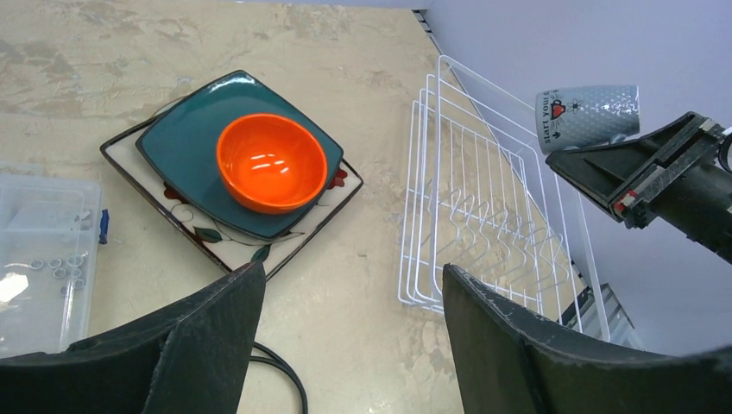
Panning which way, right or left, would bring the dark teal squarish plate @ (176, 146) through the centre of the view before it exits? Left
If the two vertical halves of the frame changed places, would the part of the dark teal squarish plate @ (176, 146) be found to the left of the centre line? No
